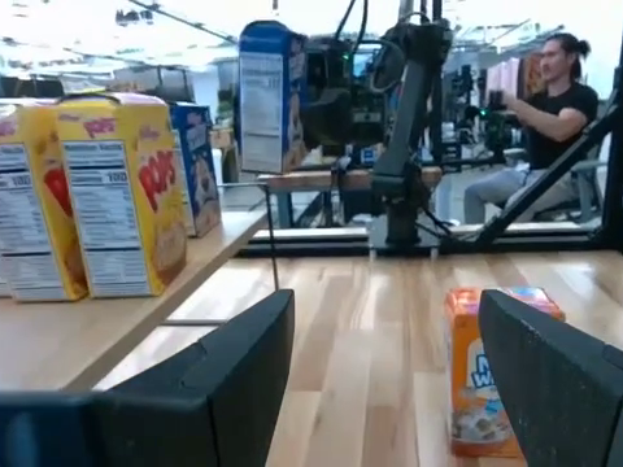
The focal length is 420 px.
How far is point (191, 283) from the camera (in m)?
0.31
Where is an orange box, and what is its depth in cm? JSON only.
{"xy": [483, 439], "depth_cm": 31.3}
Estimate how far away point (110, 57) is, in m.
4.64
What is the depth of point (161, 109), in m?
0.29
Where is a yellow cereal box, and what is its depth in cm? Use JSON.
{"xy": [16, 160], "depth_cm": 24.0}
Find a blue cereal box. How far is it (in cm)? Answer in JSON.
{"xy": [271, 46], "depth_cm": 34.9}
